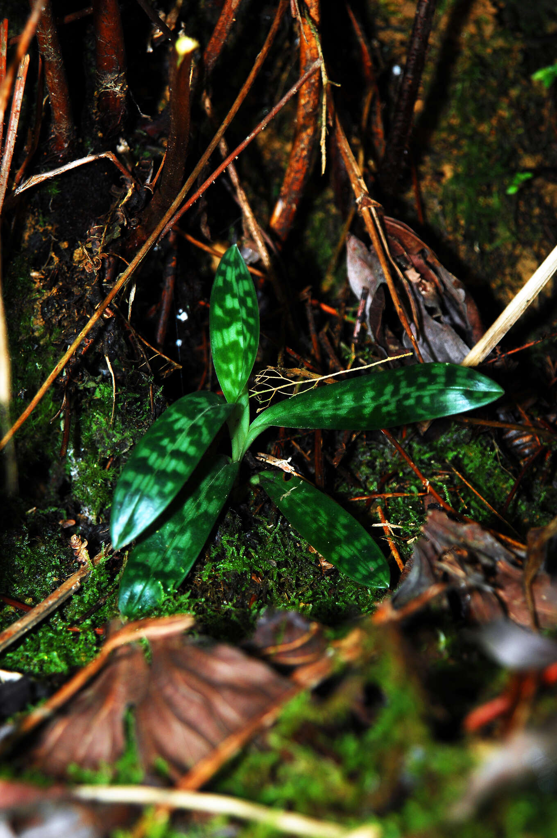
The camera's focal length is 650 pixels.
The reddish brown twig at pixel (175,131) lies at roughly 9 inches from the camera.
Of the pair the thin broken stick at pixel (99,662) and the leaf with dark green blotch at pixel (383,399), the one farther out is the leaf with dark green blotch.
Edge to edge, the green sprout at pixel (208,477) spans 5 inches.
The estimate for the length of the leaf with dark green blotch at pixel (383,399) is 4 inches.
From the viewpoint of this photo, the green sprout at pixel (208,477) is 10 inches away.
